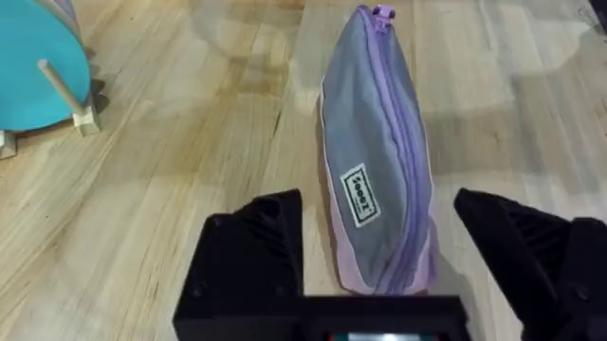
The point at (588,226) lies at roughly 129 millimeters from the camera.
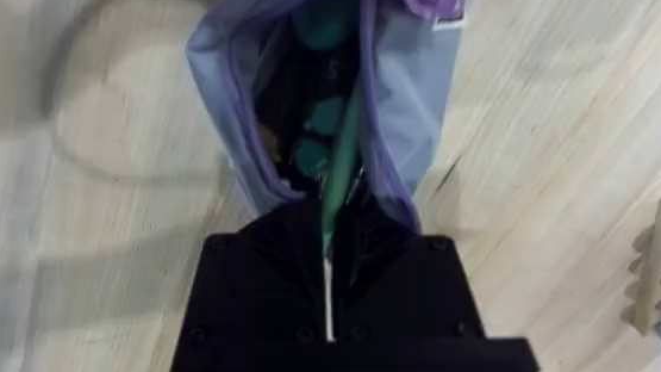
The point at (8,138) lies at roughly 247 millimeters from the camera.
